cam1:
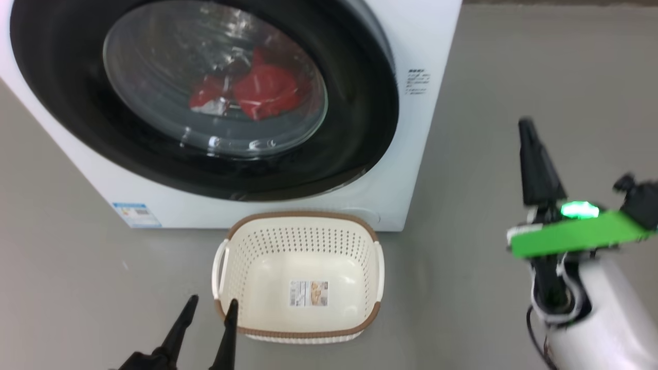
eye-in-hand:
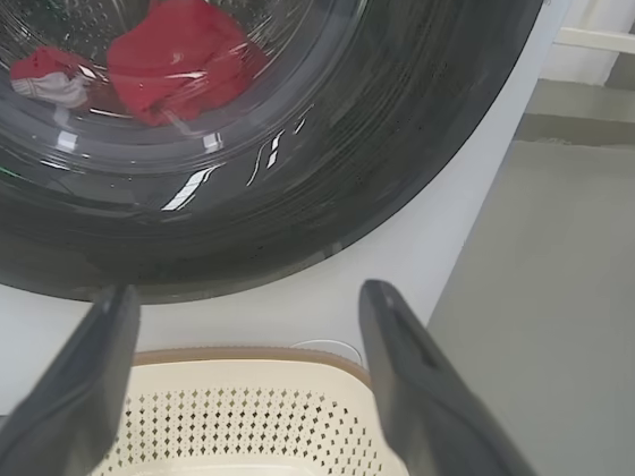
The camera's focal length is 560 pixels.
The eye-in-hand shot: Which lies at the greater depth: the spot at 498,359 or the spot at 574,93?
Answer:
The spot at 574,93
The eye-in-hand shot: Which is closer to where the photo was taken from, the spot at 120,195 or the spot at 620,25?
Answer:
The spot at 120,195
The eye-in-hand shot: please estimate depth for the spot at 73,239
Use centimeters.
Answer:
Roughly 37.8 cm
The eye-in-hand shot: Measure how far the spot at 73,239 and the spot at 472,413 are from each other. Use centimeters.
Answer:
Roughly 36.0 cm
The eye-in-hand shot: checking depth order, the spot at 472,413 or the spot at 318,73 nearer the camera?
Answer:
The spot at 472,413
